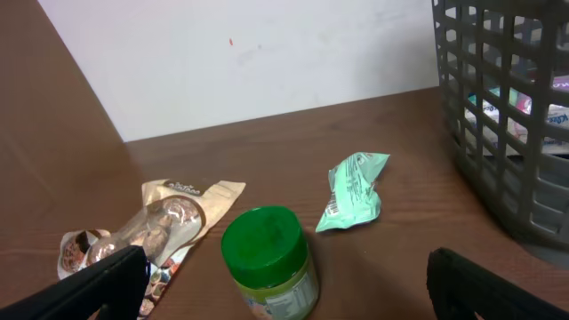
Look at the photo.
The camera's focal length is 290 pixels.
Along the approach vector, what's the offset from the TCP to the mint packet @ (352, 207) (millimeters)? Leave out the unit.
171
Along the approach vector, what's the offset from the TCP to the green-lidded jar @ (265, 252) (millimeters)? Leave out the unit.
91
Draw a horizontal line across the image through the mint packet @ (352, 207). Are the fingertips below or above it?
below
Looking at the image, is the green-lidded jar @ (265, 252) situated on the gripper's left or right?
left
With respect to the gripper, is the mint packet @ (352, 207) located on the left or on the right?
right
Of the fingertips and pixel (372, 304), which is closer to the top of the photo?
the fingertips
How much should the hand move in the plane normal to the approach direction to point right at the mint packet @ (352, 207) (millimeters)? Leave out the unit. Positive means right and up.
(67, -99)
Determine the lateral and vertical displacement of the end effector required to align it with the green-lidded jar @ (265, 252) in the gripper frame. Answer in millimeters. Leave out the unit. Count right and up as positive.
(-15, -83)
